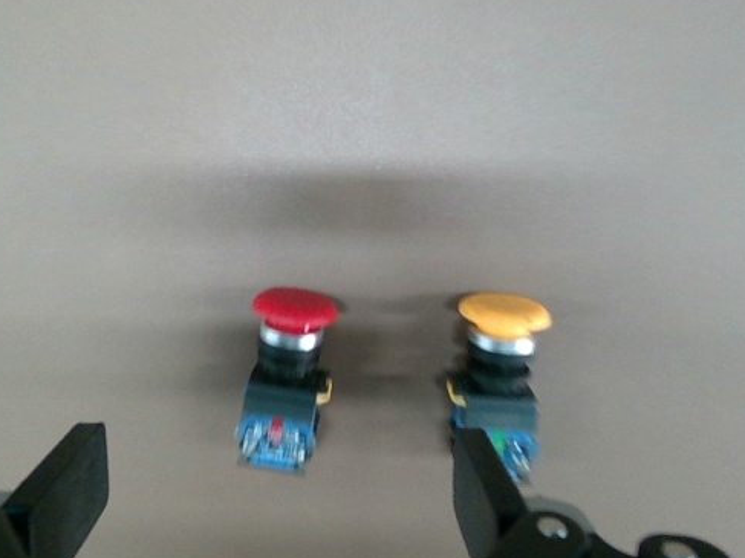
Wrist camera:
the orange-capped button near column 501, row 361 depth from viewpoint: 25.9 cm
the red-capped button near column 292, row 370 forward distance from tips along the tool axis: 9.8 cm
gripper lateral delta to the orange-capped button near column 501, row 361: right 8.9 cm
